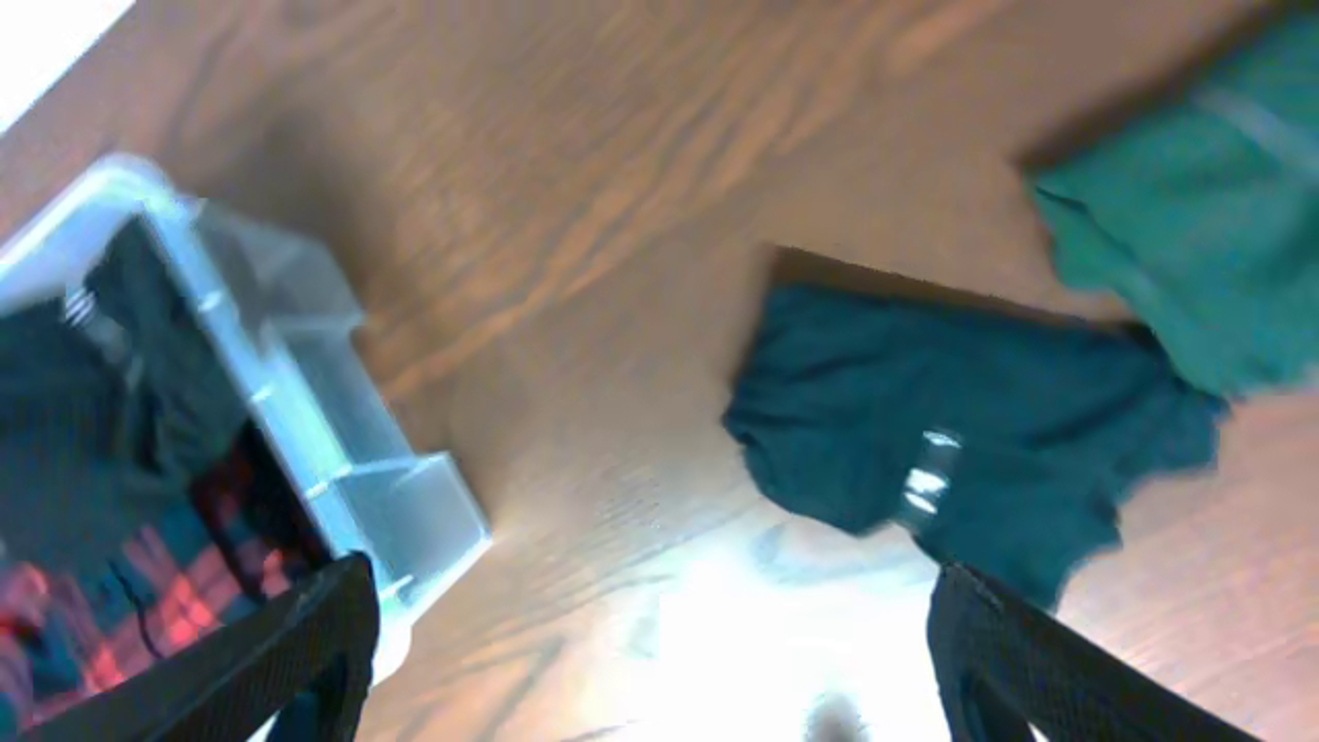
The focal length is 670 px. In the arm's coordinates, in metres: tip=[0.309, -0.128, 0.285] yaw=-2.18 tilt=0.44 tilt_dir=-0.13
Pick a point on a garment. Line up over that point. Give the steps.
Garment: pixel (1064, 413)
Going straight down, the gripper lands at: (762, 414)
Error right in the picture: about 0.149 m
Error up in the picture: about 0.004 m
Picture right, in the arm's axes = (cos(yaw), sin(yaw)) = (cos(-2.18), sin(-2.18)) = (-0.572, -0.820)
Picture up, in the arm's axes = (-sin(yaw), cos(yaw)) = (0.820, -0.572)
Move = error right * picture right + error up * picture up = 0.149 * (-0.572, -0.820) + 0.004 * (0.820, -0.572) = (-0.082, -0.124) m
Target = tip + move = (0.309, -0.128) + (-0.082, -0.124) = (0.227, -0.252) m
Distance to move = sqrt((-0.082)^2 + (-0.124)^2) = 0.149 m
Lined up already (within 0.02 m)? 0.149 >= 0.02, so no
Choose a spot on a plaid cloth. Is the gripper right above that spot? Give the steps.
Plaid cloth: pixel (93, 625)
Going straight down, the gripper lands at: (762, 414)
Error right in the picture: about -0.338 m
Error up in the picture: about -0.111 m
Picture right, in the arm's axes = (cos(yaw), sin(yaw)) = (cos(-2.18), sin(-2.18)) = (-0.572, -0.820)
Picture up, in the arm's axes = (-sin(yaw), cos(yaw)) = (0.820, -0.572)
Move = error right * picture right + error up * picture up = -0.338 * (-0.572, -0.820) + (-0.111) * (0.820, -0.572) = (0.102, 0.341) m
Target = tip + move = (0.309, -0.128) + (0.102, 0.341) = (0.411, 0.213) m
Distance to move = sqrt(0.102^2 + 0.341^2) = 0.356 m
Lined up (within 0.02 m)? 0.356 >= 0.02, so no
